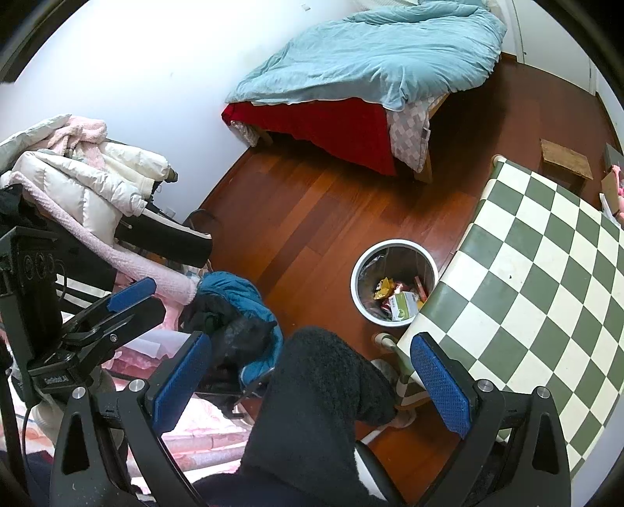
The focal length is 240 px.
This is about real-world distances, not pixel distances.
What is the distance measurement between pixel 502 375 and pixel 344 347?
1.095 ft

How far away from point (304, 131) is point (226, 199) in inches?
34.16

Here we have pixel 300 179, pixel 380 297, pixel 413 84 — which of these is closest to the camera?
pixel 413 84

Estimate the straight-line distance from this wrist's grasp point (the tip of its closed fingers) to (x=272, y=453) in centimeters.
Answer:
36.1

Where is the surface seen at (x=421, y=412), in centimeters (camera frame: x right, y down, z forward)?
(38.2, 50.3, 64.9)

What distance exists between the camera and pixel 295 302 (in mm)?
1085

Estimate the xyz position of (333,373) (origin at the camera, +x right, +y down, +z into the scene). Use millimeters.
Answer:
(46, 211, 440)

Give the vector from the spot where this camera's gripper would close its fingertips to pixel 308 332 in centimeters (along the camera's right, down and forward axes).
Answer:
(-0.3, 10.3, 35.6)

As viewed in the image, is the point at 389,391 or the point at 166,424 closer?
the point at 166,424

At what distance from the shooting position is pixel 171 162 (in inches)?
58.99

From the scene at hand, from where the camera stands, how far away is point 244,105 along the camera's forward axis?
1.36 meters

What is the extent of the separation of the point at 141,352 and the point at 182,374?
0.70 metres

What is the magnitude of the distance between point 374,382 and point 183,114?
195.6cm

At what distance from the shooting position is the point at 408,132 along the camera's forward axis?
0.71 m

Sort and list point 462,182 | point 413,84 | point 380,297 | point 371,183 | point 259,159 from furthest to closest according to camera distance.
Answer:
point 259,159, point 371,183, point 462,182, point 380,297, point 413,84

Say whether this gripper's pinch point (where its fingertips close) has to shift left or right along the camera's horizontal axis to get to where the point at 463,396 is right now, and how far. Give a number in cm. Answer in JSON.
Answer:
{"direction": "right", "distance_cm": 5.4}

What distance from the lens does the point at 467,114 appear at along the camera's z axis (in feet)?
3.35

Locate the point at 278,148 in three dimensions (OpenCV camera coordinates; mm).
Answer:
(-243, -903, 1712)

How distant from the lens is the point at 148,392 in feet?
0.20

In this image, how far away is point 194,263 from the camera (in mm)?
1064

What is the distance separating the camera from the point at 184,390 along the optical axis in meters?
0.08

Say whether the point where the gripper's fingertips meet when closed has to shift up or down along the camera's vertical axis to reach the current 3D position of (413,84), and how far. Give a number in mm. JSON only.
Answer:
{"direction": "up", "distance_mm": 575}

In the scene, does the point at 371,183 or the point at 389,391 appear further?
the point at 371,183

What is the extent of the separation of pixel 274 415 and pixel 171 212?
1797 millimetres

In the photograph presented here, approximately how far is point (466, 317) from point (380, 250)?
0.36m

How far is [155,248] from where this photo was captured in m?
0.88
